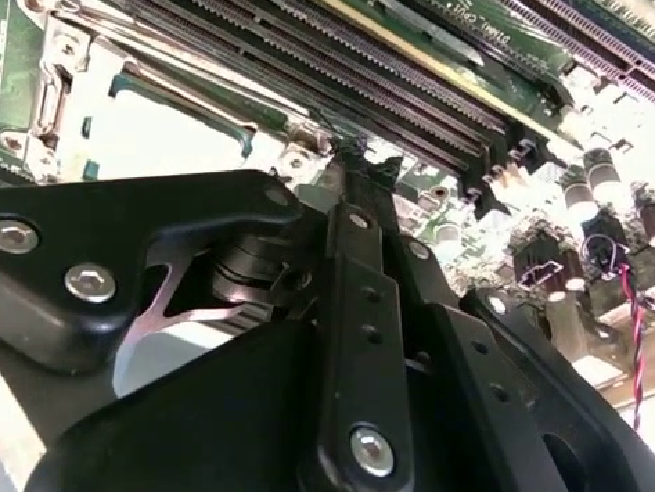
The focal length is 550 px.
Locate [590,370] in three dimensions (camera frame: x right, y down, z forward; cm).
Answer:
(8.6, 4.1, 18.4)

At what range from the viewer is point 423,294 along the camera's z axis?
11.0 centimetres

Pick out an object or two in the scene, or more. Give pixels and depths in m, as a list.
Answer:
- cover (51, 97): 0.154 m

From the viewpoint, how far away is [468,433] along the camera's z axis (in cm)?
7.7

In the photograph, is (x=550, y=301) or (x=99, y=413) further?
(x=550, y=301)

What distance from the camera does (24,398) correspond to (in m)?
0.066

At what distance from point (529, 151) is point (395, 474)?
3.97 inches

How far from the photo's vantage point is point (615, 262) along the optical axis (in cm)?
16.0

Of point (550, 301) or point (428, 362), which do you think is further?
point (550, 301)

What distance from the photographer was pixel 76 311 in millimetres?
69

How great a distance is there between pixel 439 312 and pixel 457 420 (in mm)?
22

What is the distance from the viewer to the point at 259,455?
65 mm

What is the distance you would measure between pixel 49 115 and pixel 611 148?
0.531ft

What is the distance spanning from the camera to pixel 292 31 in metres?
0.133

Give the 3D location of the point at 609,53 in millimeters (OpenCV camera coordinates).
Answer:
(64, -44, 123)

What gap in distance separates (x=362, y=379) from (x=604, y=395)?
14.9 centimetres

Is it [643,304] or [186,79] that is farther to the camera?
[643,304]

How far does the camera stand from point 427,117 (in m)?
0.147
